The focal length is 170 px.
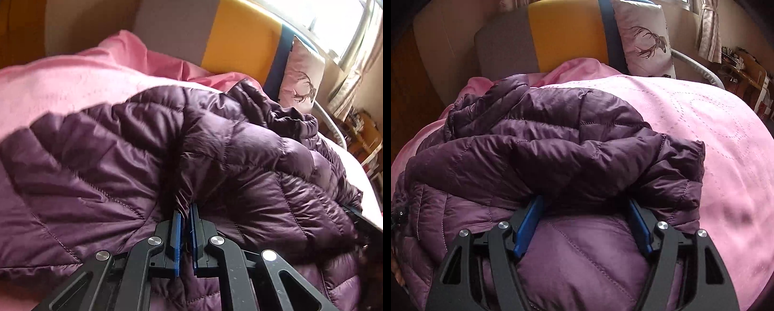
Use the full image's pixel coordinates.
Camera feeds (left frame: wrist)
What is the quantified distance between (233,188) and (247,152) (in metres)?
0.034

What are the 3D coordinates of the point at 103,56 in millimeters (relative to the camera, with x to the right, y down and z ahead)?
(-264, -310, 398)

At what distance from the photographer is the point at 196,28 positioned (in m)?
0.644

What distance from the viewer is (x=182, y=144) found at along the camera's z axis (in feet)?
0.475

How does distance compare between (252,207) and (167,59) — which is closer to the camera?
(252,207)

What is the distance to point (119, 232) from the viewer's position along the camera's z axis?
0.103 meters

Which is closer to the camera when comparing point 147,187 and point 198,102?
point 147,187

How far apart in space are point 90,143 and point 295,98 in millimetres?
985

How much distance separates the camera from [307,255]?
0.110 meters

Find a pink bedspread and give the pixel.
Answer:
[49, 90]

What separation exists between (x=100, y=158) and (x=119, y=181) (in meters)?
0.025

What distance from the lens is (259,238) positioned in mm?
113

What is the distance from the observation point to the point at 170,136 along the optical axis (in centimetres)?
15.3

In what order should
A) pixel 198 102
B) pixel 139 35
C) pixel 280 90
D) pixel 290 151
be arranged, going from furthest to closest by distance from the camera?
1. pixel 280 90
2. pixel 139 35
3. pixel 198 102
4. pixel 290 151

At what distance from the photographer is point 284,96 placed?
0.805m

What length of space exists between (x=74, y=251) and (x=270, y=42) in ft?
3.446

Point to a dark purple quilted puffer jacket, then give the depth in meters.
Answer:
(136,160), 0.137 meters

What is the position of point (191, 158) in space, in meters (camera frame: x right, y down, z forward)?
(0.000, 0.003, 0.135)

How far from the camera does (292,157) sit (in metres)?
0.151
